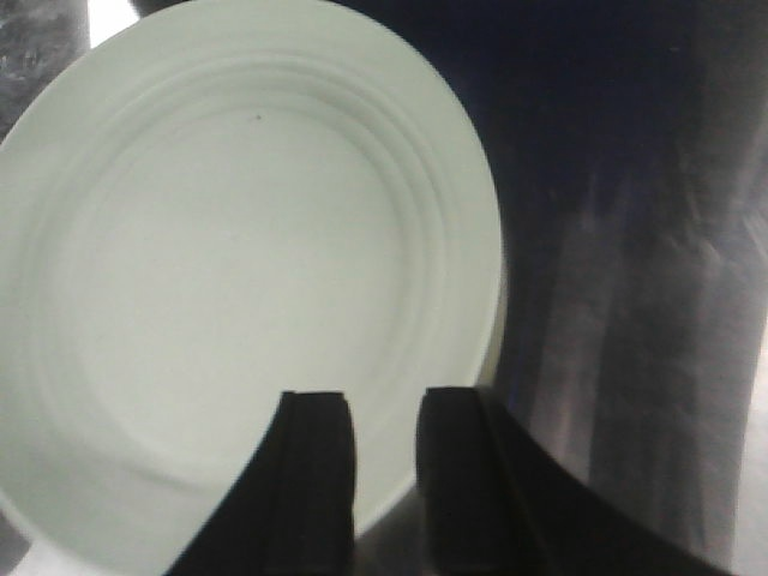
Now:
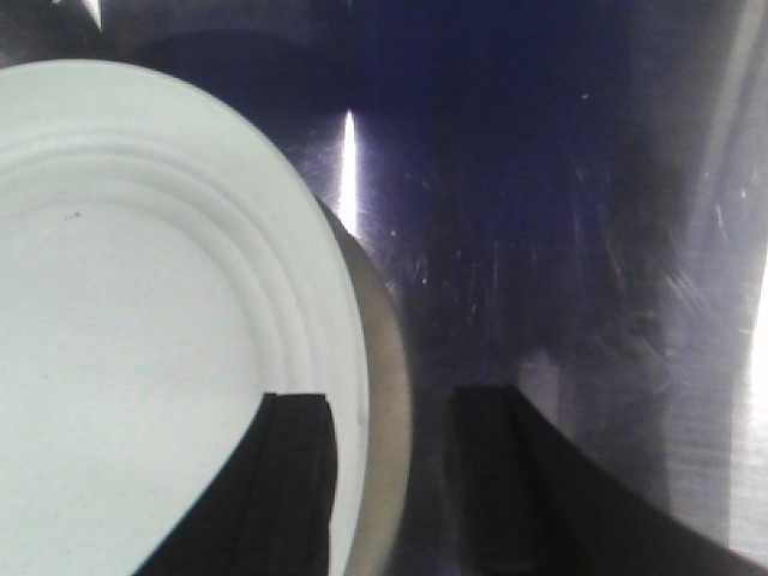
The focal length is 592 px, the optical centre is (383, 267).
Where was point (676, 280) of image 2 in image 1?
[736, 193]
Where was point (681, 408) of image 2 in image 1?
[729, 289]
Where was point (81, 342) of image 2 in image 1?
[261, 213]
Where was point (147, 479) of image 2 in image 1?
[312, 314]
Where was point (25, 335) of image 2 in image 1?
[218, 205]
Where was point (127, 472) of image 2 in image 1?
[298, 308]
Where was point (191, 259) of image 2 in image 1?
[349, 156]
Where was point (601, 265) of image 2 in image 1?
[677, 179]
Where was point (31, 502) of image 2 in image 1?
[224, 325]
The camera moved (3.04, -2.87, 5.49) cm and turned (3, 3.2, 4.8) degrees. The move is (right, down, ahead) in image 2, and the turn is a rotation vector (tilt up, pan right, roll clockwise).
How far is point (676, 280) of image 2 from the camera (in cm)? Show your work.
In image 1: (736, 193)
Lens distortion: small
Without the rotation = (736, 193) rotated by (-3, -3.2, -4.8) degrees = (685, 199)
Disparity in y = 199 - 280 = -81 px
Pixels from centre = 199 - 267 = -68 px
Depth = (focal length * move down - pixels from centre * move ahead) / disparity = (592 * (-2.87) - (-68) * 5.49) / (-81) = (-1699.04 - (-373.32)) / (-81) = -1325.72 / (-81) = 16.4 cm
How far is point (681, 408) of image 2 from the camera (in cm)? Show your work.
In image 1: (729, 289)
Lens distortion: small
Without the rotation = (729, 289) rotated by (-3, -3.2, -4.8) degrees = (689, 292)
Disparity in y = 292 - 408 = -116 px
Pixels from centre = 292 - 267 = 25 px
Depth = (focal length * move down - pixels from centre * move ahead) / disparity = (592 * (-2.87) - 25 * 5.49) / (-116) = (-1699.04 - 137.25) / (-116) = -1836.29 / (-116) = 15.8 cm
